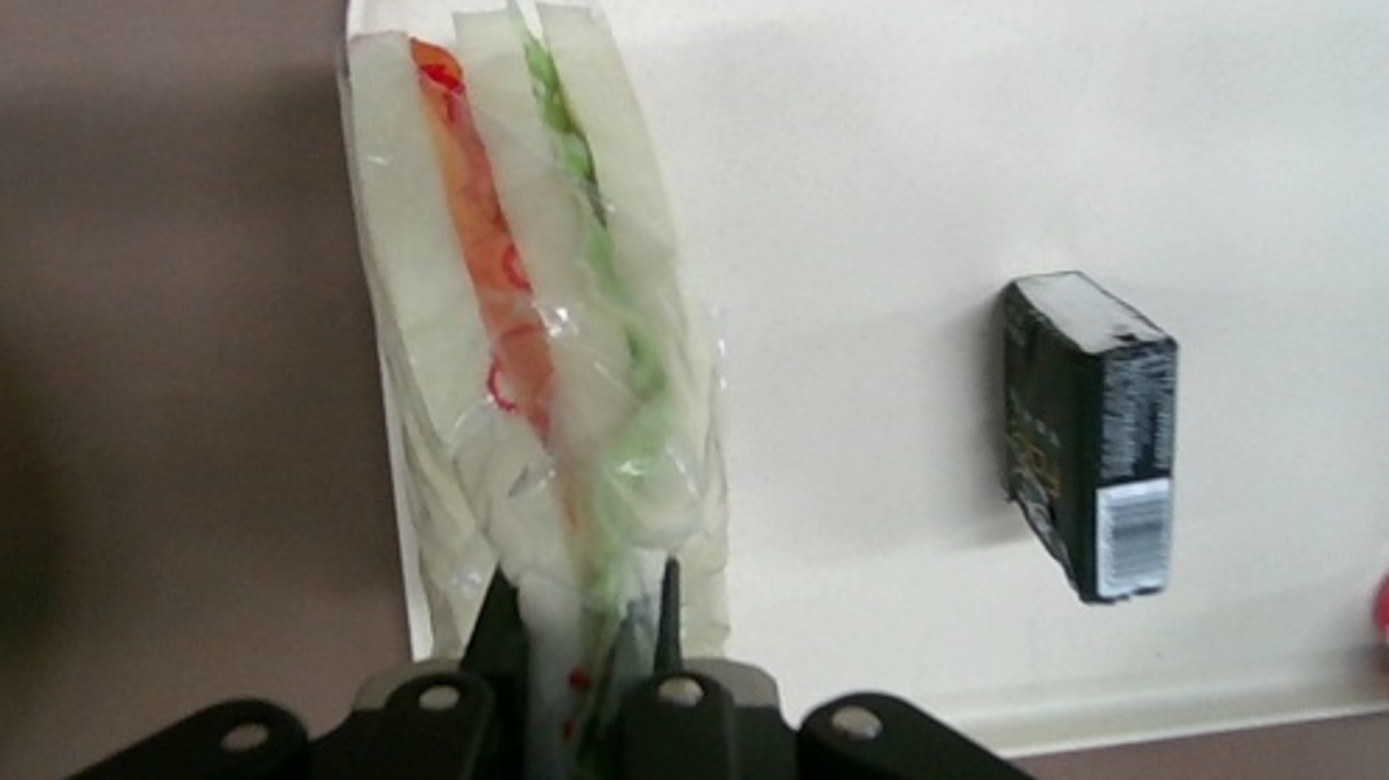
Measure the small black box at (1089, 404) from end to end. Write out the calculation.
True span ≈ 8.6 cm
Edges: (1089, 280), (1089, 602)
Span in the image = 602 − 280 = 322 px
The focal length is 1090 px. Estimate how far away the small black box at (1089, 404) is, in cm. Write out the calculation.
Distance = focal length × true span / span in the image = 1090 × 8.6 / 322 = 29.1 cm
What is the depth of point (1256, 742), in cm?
38.0
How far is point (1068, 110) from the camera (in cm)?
29.9
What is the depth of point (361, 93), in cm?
18.9
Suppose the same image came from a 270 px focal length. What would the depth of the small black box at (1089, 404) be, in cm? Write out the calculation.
Distance = focal length × true span / span in the image = 270 × 8.6 / 322 = 7.2 cm
